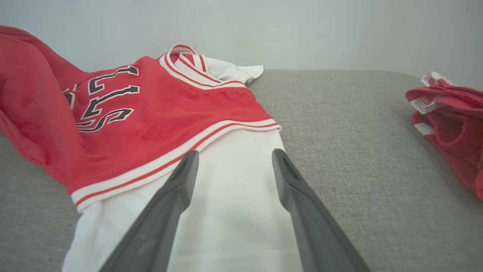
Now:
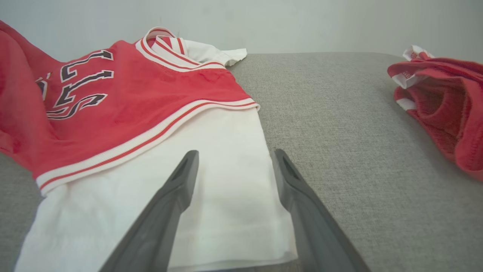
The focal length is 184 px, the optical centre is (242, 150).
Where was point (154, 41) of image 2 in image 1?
[178, 58]
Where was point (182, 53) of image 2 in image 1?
[203, 71]
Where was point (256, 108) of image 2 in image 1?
[277, 130]
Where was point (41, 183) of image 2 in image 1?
[77, 199]
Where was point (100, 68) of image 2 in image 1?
[127, 84]
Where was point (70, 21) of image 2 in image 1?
[92, 31]
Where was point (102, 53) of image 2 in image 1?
[129, 69]
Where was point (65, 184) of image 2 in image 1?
[100, 201]
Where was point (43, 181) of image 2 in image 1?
[79, 197]
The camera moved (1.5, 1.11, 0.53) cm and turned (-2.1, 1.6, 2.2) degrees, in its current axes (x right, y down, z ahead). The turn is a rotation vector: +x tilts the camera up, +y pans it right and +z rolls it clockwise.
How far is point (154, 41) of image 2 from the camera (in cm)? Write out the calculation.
Match in image 1: (178, 58)
Lens distortion: small
Without the rotation = (178, 58) rotated by (2.1, -1.6, -2.2) degrees = (167, 51)
Disparity in x = 167 - 154 = 13 px
Pixels from centre = 167 - 242 = -75 px
Depth = (focal length * move right - pixels from centre * move ahead) / disparity = (184 * 1.5 - (-75) * 0.53) / 13 = (276 - (-39.75)) / 13 = 315.75 / 13 = 24.3 cm
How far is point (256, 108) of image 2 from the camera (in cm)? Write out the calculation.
Match in image 1: (277, 130)
Lens distortion: small
Without the rotation = (277, 130) rotated by (2.1, -1.6, -2.2) degrees = (271, 122)
Disparity in x = 271 - 256 = 15 px
Pixels from centre = 271 - 242 = 29 px
Depth = (focal length * move right - pixels from centre * move ahead) / disparity = (184 * 1.5 - 29 * 0.53) / 15 = (276 - 15.37) / 15 = 260.63 / 15 = 17.4 cm
